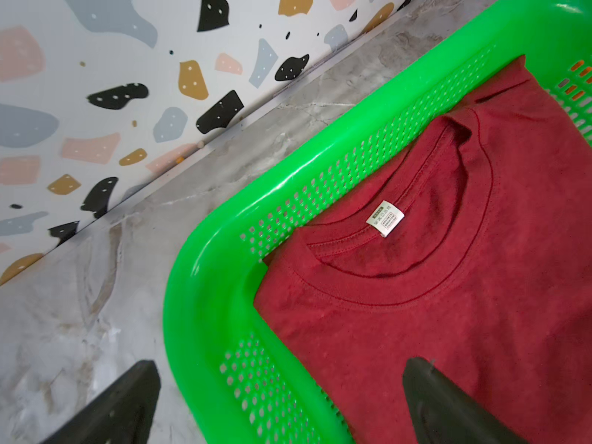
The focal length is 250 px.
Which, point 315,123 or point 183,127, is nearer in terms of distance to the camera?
point 183,127

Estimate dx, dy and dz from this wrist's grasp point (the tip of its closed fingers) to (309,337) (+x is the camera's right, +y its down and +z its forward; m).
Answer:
(0.014, 0.025, 0.084)

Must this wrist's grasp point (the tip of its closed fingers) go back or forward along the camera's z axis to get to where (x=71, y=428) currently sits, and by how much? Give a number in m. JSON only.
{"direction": "back", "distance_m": 0.037}

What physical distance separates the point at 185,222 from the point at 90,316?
11.3cm

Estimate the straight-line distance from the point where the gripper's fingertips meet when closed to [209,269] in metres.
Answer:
0.074

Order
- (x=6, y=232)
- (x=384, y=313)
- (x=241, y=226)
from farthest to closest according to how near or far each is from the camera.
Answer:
(x=6, y=232) > (x=384, y=313) > (x=241, y=226)

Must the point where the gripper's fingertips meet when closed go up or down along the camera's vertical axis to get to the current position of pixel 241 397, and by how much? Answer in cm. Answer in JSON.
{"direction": "down", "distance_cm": 4.0}

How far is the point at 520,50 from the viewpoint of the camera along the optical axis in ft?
0.702

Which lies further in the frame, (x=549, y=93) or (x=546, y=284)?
(x=549, y=93)

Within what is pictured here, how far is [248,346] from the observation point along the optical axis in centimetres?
16.9

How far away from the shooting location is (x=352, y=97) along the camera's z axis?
283 millimetres

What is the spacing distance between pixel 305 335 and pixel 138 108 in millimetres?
219

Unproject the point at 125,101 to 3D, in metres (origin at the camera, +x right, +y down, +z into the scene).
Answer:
(-0.138, -0.090, 0.196)

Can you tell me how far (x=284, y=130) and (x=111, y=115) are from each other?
156 millimetres

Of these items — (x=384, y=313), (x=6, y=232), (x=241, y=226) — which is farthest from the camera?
(x=6, y=232)

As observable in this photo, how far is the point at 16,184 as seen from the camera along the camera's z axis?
0.182 m

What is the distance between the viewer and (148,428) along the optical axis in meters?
0.081

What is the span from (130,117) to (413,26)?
0.331 m

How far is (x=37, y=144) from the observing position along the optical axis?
0.570ft

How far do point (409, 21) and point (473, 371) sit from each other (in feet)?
1.153

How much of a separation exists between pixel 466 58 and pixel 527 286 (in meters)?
0.161

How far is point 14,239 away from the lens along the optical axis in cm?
21.2

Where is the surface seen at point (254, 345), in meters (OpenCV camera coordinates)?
(-0.030, 0.083, 0.174)

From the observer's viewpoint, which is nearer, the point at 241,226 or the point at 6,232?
the point at 241,226

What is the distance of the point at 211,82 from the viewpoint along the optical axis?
23.6cm

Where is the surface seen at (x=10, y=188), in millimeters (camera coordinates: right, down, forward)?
(-221, -24, 181)

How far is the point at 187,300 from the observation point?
0.427 ft
